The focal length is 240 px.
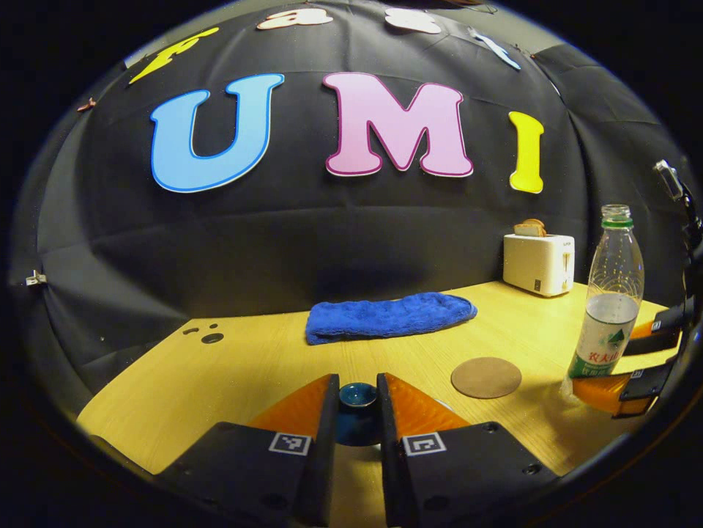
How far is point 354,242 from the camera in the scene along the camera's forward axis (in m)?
0.499

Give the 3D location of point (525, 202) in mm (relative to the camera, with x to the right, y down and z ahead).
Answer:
(489, -203, 514)

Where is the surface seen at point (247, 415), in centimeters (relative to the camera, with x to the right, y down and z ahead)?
(-12.5, 20.0, 20.3)

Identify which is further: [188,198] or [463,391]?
[188,198]

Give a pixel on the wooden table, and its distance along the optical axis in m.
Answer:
[235, 367], 0.320 m

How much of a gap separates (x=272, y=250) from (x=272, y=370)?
275mm

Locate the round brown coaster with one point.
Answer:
[485, 377]

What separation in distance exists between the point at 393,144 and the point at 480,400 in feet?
1.673

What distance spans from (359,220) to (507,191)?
0.412 meters

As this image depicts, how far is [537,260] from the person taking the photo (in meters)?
0.444

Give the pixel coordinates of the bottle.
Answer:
(608,308)

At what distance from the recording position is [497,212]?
52.2 centimetres

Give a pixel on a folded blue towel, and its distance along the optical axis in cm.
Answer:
[389, 315], 47.8 cm

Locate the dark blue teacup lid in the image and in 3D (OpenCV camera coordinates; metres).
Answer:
(356, 418), at (0.002, 0.090, 0.098)

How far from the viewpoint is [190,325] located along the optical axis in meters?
0.498

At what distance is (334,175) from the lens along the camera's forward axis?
0.437 m

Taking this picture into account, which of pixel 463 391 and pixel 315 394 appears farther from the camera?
pixel 463 391

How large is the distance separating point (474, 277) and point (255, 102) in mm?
724

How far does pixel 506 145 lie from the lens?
1.474 ft

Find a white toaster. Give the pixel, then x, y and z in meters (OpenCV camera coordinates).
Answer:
(537, 262), at (0.449, -0.006, 0.441)

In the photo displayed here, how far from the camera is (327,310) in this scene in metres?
0.505

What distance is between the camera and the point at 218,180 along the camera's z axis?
37.3 cm

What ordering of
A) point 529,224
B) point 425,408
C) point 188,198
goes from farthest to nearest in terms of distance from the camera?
point 529,224, point 188,198, point 425,408
